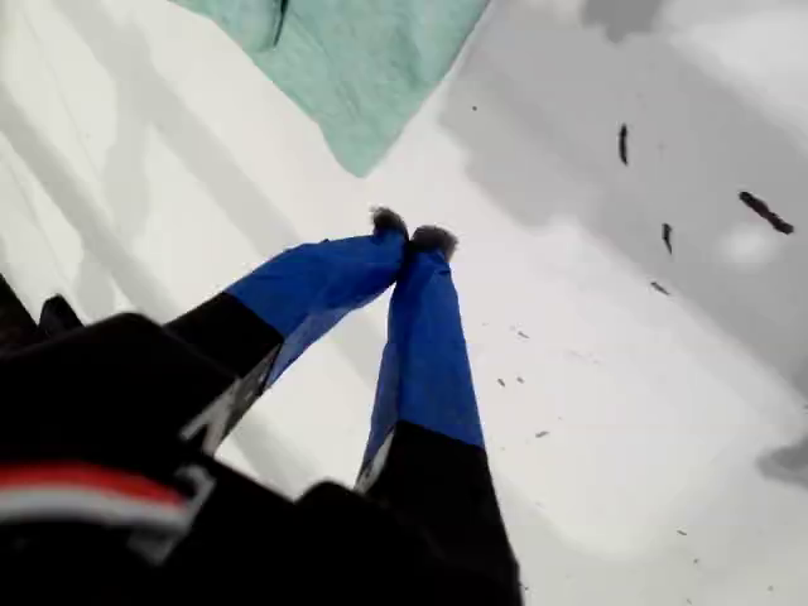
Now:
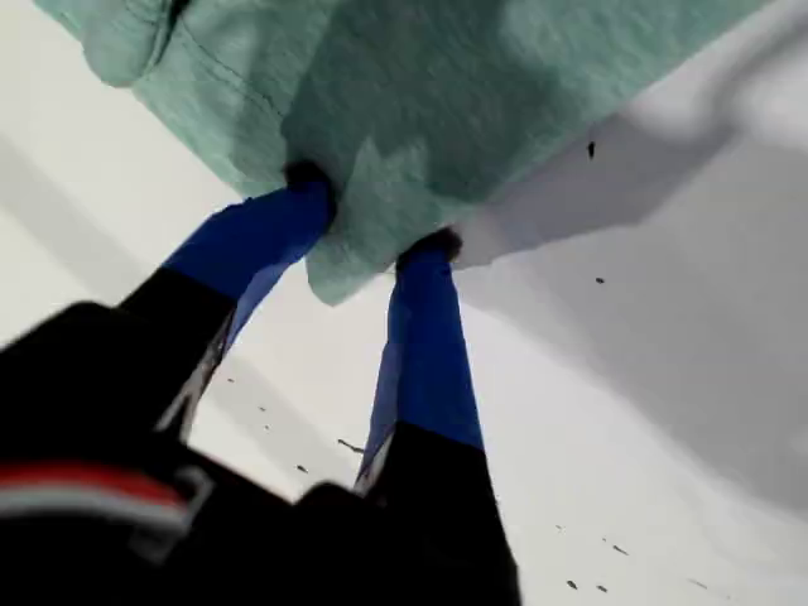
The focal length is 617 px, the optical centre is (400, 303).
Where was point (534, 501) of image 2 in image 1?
[501, 316]
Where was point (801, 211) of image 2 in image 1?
out of view
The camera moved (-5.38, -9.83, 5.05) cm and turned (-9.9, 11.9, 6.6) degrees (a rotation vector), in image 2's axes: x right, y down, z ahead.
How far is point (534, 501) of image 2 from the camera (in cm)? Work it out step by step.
Same point in image 1: (501, 316)
Lens distortion: small
Corrected for the turn = (501, 316) rotated by (9.9, -11.9, -6.6) degrees = (367, 205)
Disparity in y = 205 - 501 = -296 px
Pixels from centre = 205 - 303 = -98 px
Depth = (focal length · move down - pixels from centre · move ahead) / disparity = (617 · (-9.83) - (-98) · 5.05) / (-296) = (-6065.11 - (-494.9)) / (-296) = -5570.21 / (-296) = 18.8 cm
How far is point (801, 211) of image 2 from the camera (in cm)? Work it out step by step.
Same point in image 1: out of view, so can't triangulate
Depth ≈ 10.5 cm
